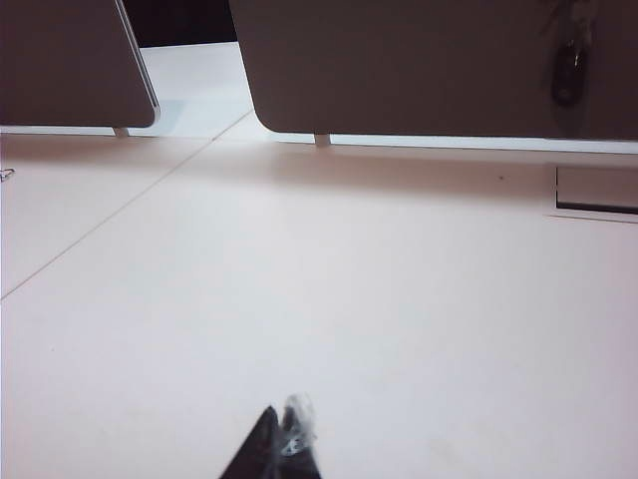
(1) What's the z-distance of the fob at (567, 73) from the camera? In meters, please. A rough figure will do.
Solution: 0.49 meters
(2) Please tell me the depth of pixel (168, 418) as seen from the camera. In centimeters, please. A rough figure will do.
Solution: 32 centimeters
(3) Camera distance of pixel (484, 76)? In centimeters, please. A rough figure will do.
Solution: 54 centimeters
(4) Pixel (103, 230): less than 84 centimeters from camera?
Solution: yes
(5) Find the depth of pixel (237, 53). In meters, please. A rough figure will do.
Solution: 1.30 meters
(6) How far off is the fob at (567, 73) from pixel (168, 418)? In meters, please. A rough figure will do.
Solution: 0.51 meters
